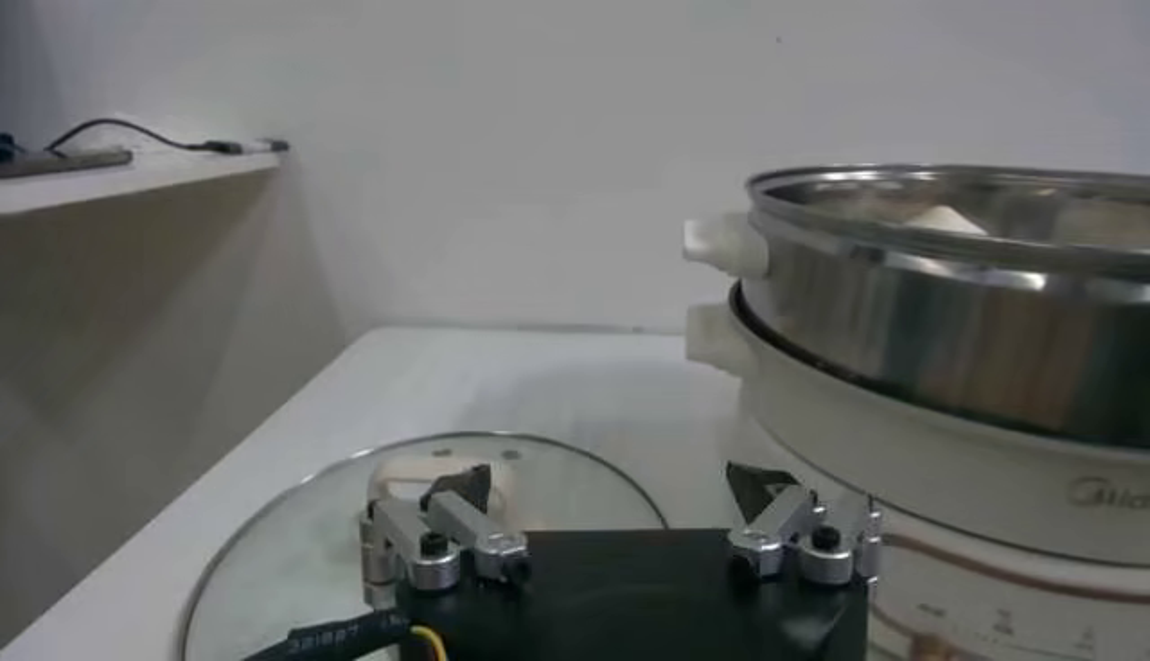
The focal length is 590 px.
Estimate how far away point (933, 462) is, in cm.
25.2
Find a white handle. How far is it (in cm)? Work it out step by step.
Location: (725, 245)
Edges: (683, 246), (766, 246)
Span in pixels = 766 - 683 = 83 px
Actual span ≈ 4.3 cm
Depth = focal length × actual span / span in pixels = 590 × 4.3 / 83 = 30.6 cm
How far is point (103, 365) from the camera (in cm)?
80.1
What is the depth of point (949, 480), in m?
0.251
